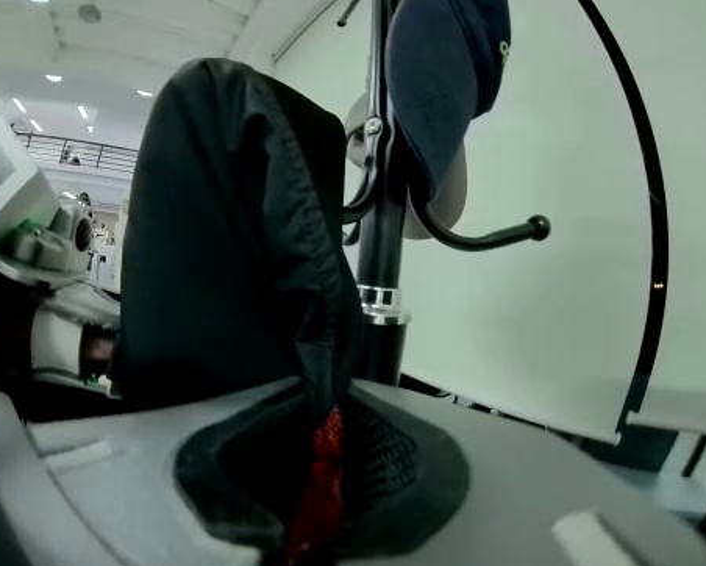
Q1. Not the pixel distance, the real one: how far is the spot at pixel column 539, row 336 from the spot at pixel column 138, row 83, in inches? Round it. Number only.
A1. 137

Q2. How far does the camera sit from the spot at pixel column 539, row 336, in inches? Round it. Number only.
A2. 15

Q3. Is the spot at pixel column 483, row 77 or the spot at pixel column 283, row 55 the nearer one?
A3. spot at pixel column 483, row 77

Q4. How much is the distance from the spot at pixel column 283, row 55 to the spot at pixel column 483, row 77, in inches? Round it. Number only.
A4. 80

